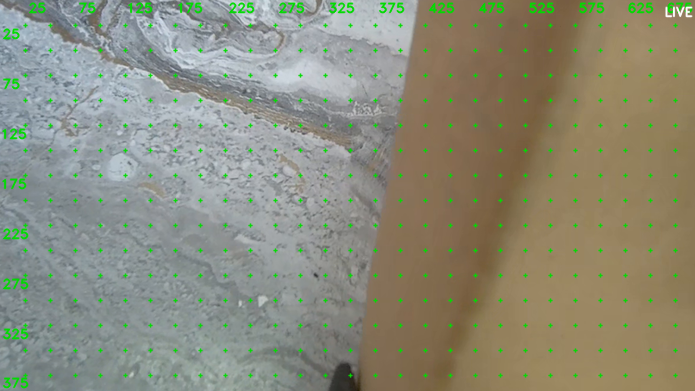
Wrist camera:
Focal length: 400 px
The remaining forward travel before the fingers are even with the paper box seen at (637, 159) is 5.5 cm.
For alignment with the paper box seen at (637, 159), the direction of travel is right.
